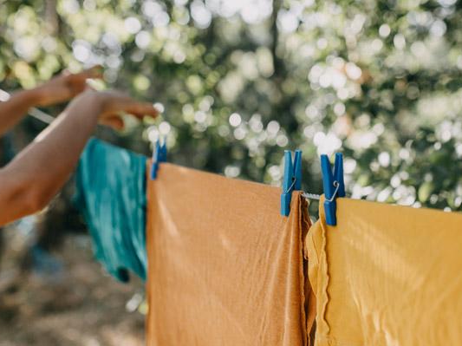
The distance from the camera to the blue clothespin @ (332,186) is 64.5 cm.
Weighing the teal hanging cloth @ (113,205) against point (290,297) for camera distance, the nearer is point (290,297).
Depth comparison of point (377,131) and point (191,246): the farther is point (377,131).
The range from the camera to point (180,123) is 166.5 cm.
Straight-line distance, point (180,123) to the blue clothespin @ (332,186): 105.8 cm.
